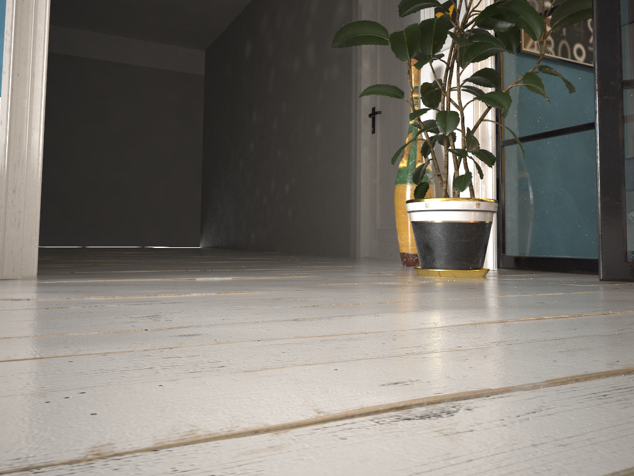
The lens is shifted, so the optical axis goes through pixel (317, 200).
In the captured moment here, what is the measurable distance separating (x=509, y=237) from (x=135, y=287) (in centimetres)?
193

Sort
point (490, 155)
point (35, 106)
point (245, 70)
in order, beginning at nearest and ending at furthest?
point (35, 106)
point (490, 155)
point (245, 70)

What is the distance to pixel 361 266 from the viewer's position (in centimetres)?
280

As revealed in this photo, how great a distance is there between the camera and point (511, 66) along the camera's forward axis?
277 cm

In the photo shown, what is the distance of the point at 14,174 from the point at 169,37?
21.4 feet

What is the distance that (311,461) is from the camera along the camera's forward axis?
1.09 feet

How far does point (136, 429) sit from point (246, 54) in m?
6.63

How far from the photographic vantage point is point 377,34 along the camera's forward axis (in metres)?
2.33

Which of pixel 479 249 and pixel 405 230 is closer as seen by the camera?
pixel 479 249

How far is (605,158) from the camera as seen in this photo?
5.93 ft

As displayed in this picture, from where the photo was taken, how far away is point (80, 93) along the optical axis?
7.57m

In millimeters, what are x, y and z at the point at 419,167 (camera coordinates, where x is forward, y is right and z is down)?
(2355, 441, -141)

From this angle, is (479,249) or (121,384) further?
(479,249)

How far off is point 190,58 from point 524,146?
662 cm

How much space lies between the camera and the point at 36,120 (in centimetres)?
188

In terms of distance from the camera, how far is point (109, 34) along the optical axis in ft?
25.5

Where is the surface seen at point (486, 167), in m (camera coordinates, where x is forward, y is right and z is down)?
(2.81, 0.87, -0.17)

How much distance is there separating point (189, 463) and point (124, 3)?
727 centimetres

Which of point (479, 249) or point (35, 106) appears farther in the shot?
point (479, 249)

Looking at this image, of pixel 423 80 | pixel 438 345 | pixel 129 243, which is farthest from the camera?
pixel 129 243

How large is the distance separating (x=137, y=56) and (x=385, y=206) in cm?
539

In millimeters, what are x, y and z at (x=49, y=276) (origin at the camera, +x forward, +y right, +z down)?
(1836, -897, 253)

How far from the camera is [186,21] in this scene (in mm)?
7263
